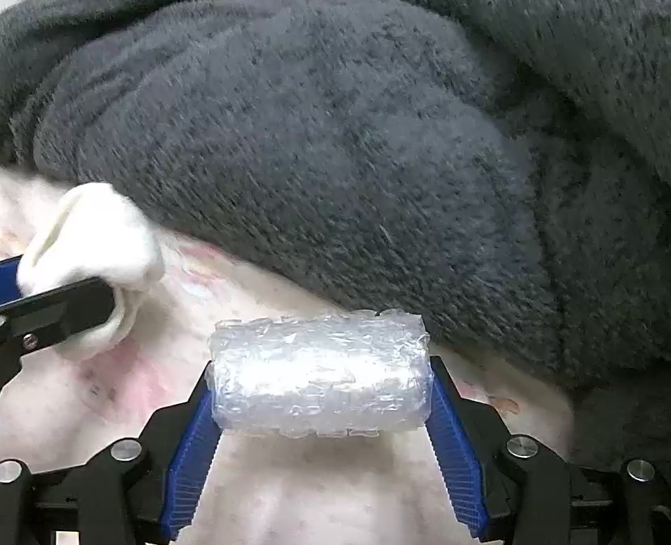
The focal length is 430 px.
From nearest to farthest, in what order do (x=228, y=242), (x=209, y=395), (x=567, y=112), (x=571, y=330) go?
1. (x=209, y=395)
2. (x=571, y=330)
3. (x=567, y=112)
4. (x=228, y=242)

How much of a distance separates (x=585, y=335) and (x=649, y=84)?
88 millimetres

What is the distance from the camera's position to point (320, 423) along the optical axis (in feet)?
0.345

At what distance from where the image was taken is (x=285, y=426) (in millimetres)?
105

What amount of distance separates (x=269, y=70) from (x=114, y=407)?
6.80 inches

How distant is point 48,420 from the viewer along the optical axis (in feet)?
0.520

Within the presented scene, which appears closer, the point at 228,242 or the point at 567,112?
the point at 567,112

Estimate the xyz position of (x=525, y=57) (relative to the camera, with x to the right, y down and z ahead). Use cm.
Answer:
(8.5, -9.4, 15.8)

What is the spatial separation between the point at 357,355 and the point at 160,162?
15.1 cm

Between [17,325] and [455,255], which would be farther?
[455,255]

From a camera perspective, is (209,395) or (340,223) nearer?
(209,395)

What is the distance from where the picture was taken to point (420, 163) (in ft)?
0.521

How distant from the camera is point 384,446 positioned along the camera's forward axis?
15.0cm

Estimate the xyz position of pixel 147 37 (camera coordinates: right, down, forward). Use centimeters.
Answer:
(-12.6, -15.8, 23.5)

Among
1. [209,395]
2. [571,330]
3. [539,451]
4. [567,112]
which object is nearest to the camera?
[539,451]

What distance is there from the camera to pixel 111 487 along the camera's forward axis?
0.200 ft

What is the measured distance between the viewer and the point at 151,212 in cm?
22.4

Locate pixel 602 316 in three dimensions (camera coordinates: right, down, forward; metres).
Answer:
(0.090, 0.015, 0.123)

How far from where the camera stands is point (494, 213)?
0.494ft

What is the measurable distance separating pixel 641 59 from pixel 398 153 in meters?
0.101

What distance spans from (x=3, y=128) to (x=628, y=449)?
1.397ft

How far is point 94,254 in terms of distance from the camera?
0.443 ft

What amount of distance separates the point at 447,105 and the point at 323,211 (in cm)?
7.8
